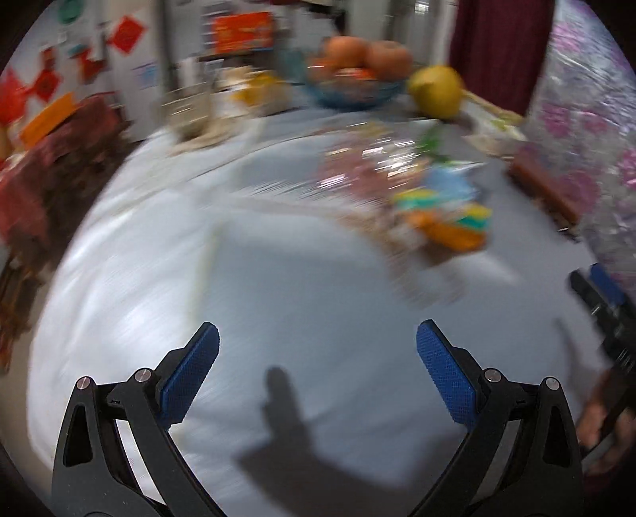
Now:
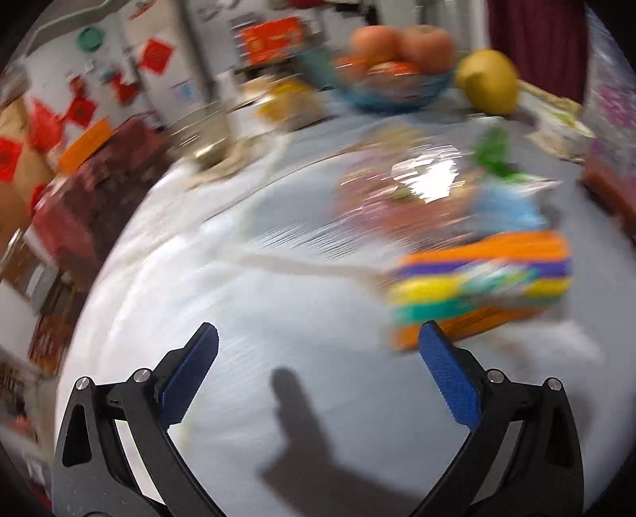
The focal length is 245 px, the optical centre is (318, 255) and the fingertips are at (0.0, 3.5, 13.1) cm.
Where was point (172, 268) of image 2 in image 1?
[164, 212]
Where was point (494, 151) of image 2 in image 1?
[429, 141]
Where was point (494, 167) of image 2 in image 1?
[437, 156]
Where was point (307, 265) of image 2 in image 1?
[289, 206]
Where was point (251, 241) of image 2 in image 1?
[241, 190]
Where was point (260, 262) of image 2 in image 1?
[250, 205]
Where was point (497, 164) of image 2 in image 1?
[436, 154]
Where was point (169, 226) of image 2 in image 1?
[158, 182]
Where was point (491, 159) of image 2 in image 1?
[430, 150]
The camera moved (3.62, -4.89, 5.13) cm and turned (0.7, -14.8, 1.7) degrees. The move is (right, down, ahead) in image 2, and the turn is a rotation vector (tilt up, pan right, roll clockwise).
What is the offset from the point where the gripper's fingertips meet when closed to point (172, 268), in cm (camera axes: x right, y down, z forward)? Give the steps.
In image 1: (164, 212)
Lens distortion: large, but it has little effect on this depth
Without the rotation = (164, 212) rotated by (-0.7, 14.8, -1.7) degrees = (241, 223)
Disparity in x = 241 - 172 = 69 px
Pixels from centre = 241 - 318 = -77 px
Depth = (focal length * move right - pixels from centre * move ahead) / disparity = (245 * 3.62 - (-77) * 5.13) / 69 = (886.9 - (-395.01)) / 69 = 1281.91 / 69 = 18.6 cm
Right of the camera ≈ -12.7 cm
Down from the camera ≈ 1.1 cm
From the fingertips = (right, down, depth) - fingertips = (-12.7, 1.1, 18.6) - (0.0, 3.5, 13.1) = (-12.7, -2.4, 5.5) cm
Between the fingers? no
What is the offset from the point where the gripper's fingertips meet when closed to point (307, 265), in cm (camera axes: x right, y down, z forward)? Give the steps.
In image 1: (289, 206)
Lens distortion: small
Without the rotation = (289, 206) rotated by (-0.7, 14.8, -1.7) degrees = (351, 209)
Disparity in y = 209 - 265 = -56 px
Pixels from centre = 209 - 255 = -46 px
Depth = (focal length * move down - pixels from centre * move ahead) / disparity = (245 * (-4.89) - (-46) * 5.13) / (-56) = (-1198.05 - (-235.98)) / (-56) = -962.07 / (-56) = 17.2 cm
Right of the camera = (x - centre x) * depth / focal length = (307 - 318) * 17.2 / 245 = -0.8 cm
Down from the camera = (y - centre y) * depth / focal length = (265 - 255) * 17.2 / 245 = 0.7 cm
From the fingertips = (right, down, depth) - fingertips = (-0.8, 0.7, 17.2) - (0.0, 3.5, 13.1) = (-0.8, -2.8, 4.1) cm
Between the fingers? no
